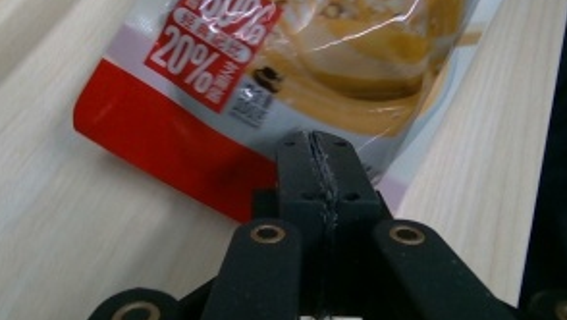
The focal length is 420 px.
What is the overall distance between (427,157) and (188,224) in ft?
0.276

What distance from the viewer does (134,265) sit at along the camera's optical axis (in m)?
0.113

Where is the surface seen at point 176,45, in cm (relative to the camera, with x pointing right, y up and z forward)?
(-2.9, 3.1, 11.2)

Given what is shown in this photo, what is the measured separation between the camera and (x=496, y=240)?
14.5 centimetres

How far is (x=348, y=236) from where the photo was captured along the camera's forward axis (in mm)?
73

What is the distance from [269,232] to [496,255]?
10.8 cm

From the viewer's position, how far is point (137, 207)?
11.7 cm

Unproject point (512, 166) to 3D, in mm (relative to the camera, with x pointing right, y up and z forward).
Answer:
(84, -2, 156)

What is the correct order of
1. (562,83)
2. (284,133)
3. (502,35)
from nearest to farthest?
(284,133) → (502,35) → (562,83)

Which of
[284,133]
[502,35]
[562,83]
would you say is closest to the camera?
[284,133]

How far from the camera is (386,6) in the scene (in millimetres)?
119

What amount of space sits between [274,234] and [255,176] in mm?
40

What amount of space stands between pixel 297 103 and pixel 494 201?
3.48 inches

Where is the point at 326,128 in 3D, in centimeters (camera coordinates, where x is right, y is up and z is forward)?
(1.1, 0.8, 10.7)

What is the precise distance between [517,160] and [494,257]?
1.53 inches

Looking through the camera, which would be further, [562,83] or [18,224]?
[562,83]

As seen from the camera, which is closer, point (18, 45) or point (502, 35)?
point (18, 45)

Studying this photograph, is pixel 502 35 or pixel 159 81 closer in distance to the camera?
pixel 159 81

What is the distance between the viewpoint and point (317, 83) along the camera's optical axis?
0.109 meters

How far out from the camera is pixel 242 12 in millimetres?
115

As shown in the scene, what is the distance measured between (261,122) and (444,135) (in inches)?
3.11

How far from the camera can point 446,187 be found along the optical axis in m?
0.146

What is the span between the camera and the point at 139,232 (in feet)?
0.379
